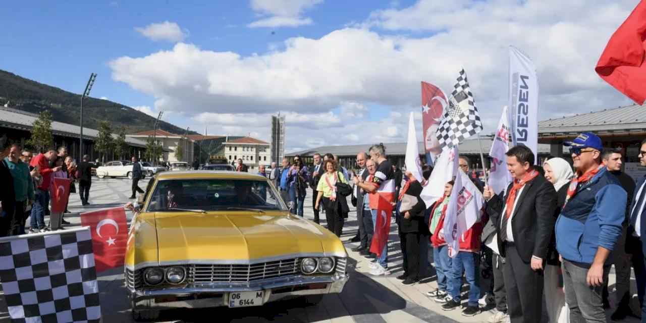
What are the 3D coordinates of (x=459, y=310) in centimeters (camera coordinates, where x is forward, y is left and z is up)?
(529, -151, -165)

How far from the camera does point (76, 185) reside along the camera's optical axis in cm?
2975

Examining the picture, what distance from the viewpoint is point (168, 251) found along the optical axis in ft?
13.4

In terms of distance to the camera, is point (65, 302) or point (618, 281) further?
point (618, 281)

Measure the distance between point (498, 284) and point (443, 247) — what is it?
2.84 feet

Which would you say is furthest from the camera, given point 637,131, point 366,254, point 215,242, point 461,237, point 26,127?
point 26,127

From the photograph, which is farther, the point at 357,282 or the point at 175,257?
the point at 357,282

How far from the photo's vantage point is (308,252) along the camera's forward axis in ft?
14.7

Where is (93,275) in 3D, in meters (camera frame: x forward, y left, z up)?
(3.88, 1.87, -0.93)

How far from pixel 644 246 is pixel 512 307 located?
1170 millimetres

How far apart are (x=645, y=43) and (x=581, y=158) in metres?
1.34

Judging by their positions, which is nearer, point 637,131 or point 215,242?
point 215,242

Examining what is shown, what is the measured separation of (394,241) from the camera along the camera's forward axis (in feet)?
33.2

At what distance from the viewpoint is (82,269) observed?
385 cm

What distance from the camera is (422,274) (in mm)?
6902

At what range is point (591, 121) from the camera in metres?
15.1

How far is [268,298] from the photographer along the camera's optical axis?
426 centimetres

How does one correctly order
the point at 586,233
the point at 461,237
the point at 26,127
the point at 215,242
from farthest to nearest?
the point at 26,127
the point at 461,237
the point at 215,242
the point at 586,233

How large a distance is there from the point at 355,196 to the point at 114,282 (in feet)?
17.1

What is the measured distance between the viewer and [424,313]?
514cm

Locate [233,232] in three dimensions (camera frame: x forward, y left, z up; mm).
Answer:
(4535, 848, -680)

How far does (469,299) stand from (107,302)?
4023mm

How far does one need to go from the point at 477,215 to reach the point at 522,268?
127 centimetres
